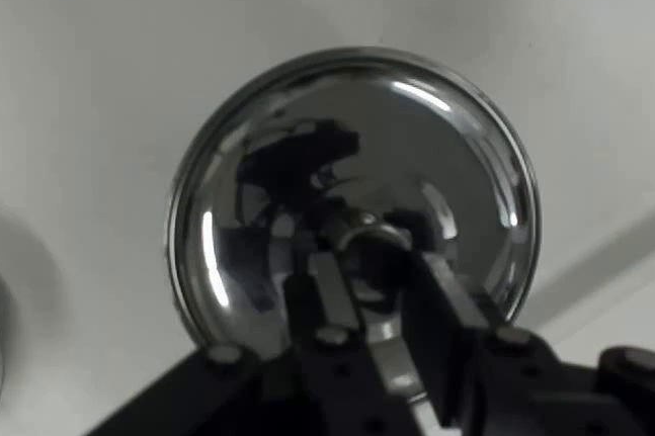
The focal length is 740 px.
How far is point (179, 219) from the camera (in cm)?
18.8
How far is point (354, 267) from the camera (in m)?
0.170
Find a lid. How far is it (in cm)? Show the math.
Location: (360, 145)
Endpoints: (168, 226), (529, 165)
Apparent span = √((529 − 168)² + (226 − 165)²) = 366 px
Actual span ≈ 9.3 cm
Distance = focal length × actual span ÷ apparent span = 740 × 9.3 ÷ 366 = 18.8 cm
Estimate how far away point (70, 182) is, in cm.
32.1
